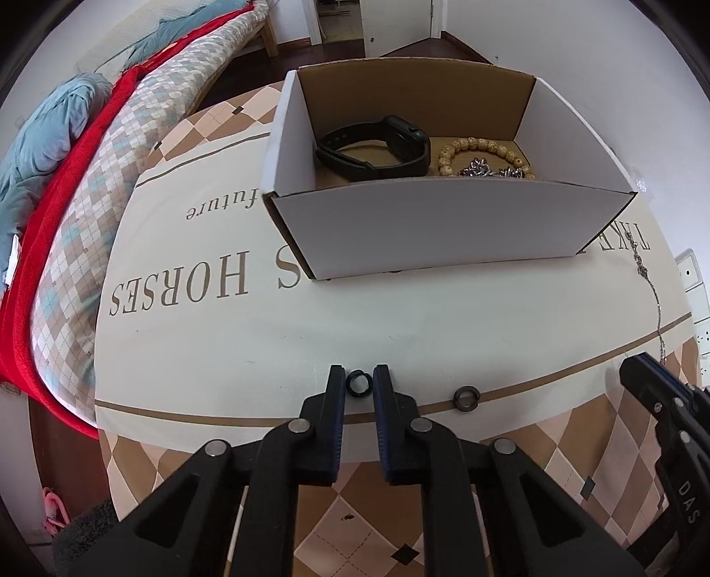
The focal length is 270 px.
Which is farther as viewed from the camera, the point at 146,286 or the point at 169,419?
the point at 146,286

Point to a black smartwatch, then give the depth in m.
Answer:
(377, 148), 0.178 m

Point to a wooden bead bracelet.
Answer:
[483, 152]

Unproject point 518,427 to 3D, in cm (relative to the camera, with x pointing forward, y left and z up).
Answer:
(11.3, -8.4, -6.6)

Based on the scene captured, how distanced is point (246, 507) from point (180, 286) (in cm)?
15.6

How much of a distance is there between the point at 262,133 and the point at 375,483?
27.3cm

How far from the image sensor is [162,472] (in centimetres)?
11.5

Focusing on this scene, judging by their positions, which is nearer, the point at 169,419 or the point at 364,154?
the point at 169,419

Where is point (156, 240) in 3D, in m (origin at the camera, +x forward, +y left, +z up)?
(0.174, 0.164, 0.049)

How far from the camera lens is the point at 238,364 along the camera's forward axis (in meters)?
0.14

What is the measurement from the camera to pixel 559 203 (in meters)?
0.09

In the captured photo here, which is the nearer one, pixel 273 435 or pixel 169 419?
pixel 273 435

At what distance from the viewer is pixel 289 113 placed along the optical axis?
105mm

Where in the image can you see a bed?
(88, 199)

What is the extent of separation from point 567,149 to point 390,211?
0.14 m

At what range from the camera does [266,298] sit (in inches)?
5.83

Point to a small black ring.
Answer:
(357, 381)

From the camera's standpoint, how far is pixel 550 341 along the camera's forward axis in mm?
125

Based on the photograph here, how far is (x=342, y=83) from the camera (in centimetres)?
13.5

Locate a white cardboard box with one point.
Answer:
(443, 231)

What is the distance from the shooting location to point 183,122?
24.1 centimetres

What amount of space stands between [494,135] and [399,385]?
0.21m
